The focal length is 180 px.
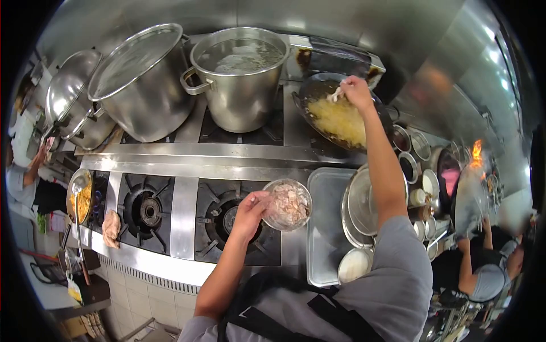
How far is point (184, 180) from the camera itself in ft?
1.952

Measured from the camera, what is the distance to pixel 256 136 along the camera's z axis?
1.965 ft

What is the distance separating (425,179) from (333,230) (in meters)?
0.574

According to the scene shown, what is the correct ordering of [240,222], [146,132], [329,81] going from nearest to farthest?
[240,222] < [146,132] < [329,81]

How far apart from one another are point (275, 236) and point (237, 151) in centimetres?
31.7

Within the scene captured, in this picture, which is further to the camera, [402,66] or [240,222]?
[402,66]

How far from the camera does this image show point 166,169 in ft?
1.947

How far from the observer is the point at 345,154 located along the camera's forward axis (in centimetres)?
64.5

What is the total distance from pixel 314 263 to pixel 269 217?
0.757 ft

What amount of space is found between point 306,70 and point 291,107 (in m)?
0.187

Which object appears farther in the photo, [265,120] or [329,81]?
[329,81]

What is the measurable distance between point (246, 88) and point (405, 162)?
31.94 inches

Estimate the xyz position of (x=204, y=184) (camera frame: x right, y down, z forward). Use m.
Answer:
(-0.262, 0.055, 0.595)

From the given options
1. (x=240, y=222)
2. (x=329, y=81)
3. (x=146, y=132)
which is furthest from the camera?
(x=329, y=81)

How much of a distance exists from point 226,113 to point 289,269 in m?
0.561

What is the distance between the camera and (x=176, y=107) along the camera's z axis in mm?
539

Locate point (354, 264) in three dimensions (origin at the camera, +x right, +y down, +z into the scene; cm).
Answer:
(29.4, 35.7, 54.0)

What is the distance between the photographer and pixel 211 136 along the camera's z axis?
1.926 ft

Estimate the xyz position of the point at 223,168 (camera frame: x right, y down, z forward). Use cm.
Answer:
(-19.6, -0.1, 62.6)

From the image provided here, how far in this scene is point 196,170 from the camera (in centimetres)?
60.8

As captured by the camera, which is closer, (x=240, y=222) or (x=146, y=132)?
(x=240, y=222)

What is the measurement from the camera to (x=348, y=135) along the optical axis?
22.69 inches

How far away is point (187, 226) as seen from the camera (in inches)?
21.50
